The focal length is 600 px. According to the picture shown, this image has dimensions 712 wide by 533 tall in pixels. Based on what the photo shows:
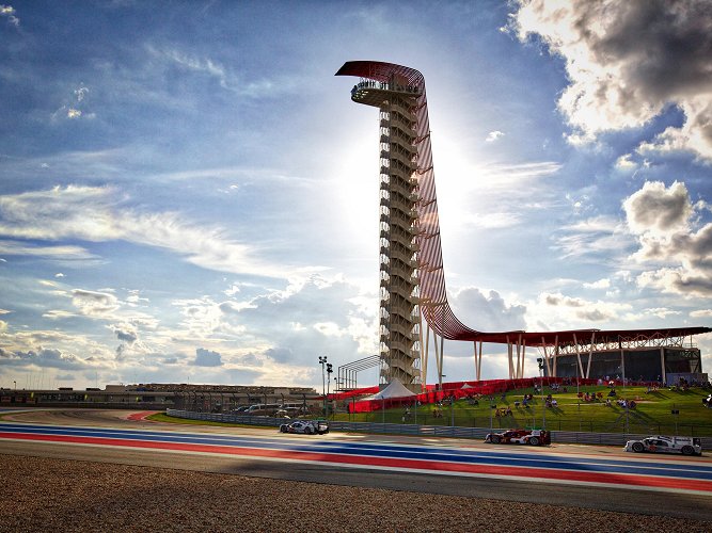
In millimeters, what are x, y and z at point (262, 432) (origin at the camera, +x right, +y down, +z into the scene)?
(-7178, 12704, 45956)

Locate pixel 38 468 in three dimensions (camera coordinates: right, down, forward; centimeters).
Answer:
(-1317, 842, 2498)

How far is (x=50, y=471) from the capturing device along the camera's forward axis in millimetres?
24188

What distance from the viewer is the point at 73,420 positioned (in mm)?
55281

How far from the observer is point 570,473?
2480cm

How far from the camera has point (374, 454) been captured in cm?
3117

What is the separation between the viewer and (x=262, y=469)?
83.2 ft

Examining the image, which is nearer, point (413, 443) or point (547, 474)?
point (547, 474)

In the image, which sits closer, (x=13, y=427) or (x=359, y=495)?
(x=359, y=495)

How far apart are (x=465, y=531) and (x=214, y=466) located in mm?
13916

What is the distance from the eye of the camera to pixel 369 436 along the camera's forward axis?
4293 centimetres

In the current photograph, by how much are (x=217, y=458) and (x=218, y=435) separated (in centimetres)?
1222

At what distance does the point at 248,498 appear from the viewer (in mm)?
19149

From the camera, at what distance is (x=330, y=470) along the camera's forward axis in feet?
83.6

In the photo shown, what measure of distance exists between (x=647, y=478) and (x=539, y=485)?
215 inches

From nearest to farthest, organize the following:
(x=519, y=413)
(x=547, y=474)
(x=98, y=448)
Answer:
(x=547, y=474) < (x=98, y=448) < (x=519, y=413)

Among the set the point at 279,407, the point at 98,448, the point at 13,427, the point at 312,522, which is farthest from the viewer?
the point at 279,407

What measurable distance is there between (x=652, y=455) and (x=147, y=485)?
85.5 ft

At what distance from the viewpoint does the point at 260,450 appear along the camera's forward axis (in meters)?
32.5

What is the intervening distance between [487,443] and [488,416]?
1224cm

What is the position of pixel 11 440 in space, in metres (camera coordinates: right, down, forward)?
(-20.81, 10.55, 36.29)

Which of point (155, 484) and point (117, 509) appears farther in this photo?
point (155, 484)

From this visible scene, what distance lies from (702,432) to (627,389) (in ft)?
99.4
